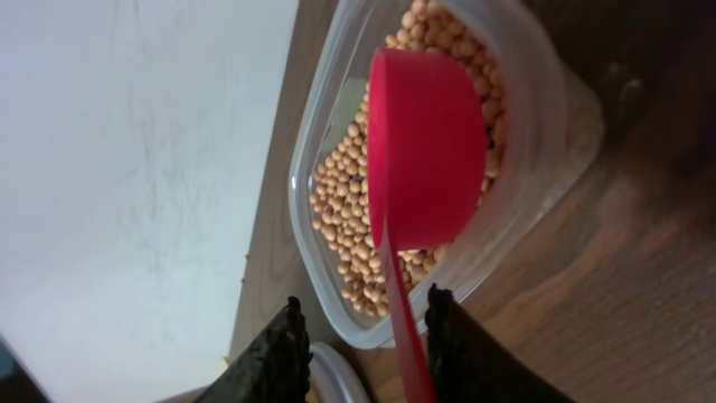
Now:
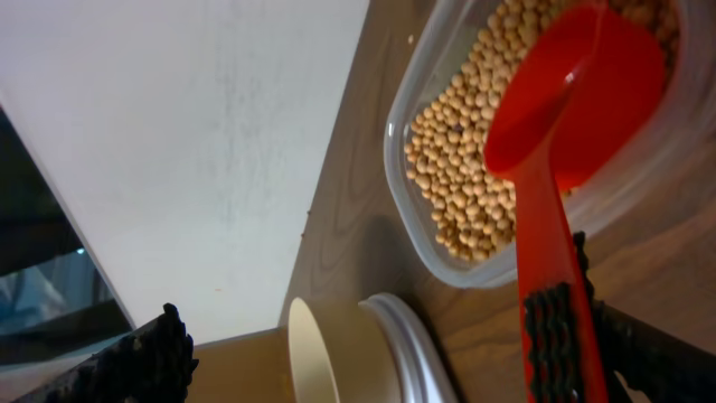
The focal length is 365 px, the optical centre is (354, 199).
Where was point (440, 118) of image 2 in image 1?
[341, 167]
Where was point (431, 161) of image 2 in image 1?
[336, 211]
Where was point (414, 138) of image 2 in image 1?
[318, 188]
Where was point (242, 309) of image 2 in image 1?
[182, 364]
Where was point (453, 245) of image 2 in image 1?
[358, 300]
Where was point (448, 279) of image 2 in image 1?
[351, 340]
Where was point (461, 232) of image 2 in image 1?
[366, 285]
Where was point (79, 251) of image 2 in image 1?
out of view
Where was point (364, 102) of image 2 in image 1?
[290, 145]
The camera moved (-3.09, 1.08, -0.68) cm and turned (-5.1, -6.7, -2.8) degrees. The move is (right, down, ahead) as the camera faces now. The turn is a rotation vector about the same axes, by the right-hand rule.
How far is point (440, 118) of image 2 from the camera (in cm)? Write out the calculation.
Same point in image 1: (341, 167)
Lens distortion: small
Without the rotation = (341, 167) rotated by (5.1, 6.7, 2.8) degrees = (386, 134)
Shift in x = 386 − 440 = -54 px
Pixels from centre = 386 − 354 = 32 px
Depth = (focal length × move right − pixels from centre × move ahead) ÷ shift = (365 × (-3.09) − 32 × (-0.68)) ÷ (-54) = (-1127.85 − (-21.76)) ÷ (-54) = -1106.09 ÷ (-54) = 20.5 cm
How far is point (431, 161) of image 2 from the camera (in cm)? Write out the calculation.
Same point in image 1: (336, 211)
Lens distortion: small
Without the rotation = (336, 211) rotated by (5.1, 6.7, 2.8) degrees = (379, 179)
Shift in x = 379 − 431 = -52 px
Pixels from centre = 379 − 354 = 25 px
Depth = (focal length × move right − pixels from centre × move ahead) ÷ shift = (365 × (-3.09) − 25 × (-0.68)) ÷ (-52) = (-1127.85 − (-17)) ÷ (-52) = -1110.85 ÷ (-52) = 21.4 cm
